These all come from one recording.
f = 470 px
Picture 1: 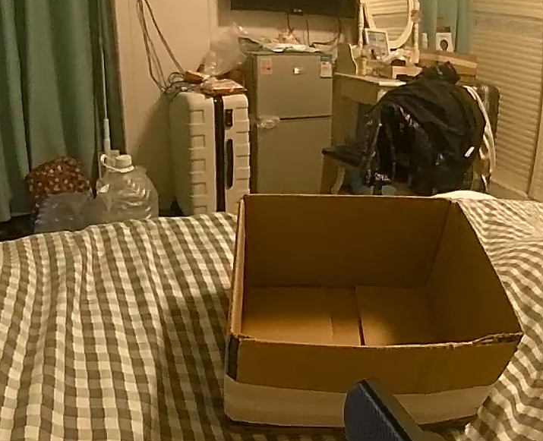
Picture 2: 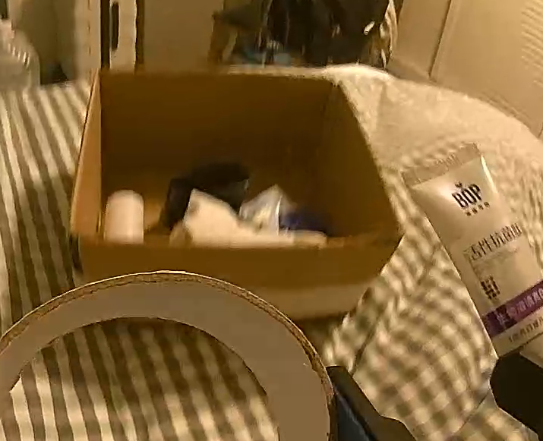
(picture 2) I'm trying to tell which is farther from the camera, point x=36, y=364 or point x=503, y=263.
It would be point x=36, y=364.
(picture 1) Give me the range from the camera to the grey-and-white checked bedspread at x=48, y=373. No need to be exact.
It's 0.3 m away.
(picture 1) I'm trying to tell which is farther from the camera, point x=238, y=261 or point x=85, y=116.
It's point x=85, y=116.
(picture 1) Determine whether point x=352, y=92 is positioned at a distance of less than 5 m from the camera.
Yes.
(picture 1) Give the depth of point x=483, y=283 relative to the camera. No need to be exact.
I'd say 0.4 m.
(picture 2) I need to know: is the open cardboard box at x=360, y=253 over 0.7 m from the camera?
No.
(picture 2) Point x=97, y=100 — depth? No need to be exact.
Roughly 0.4 m from the viewpoint.
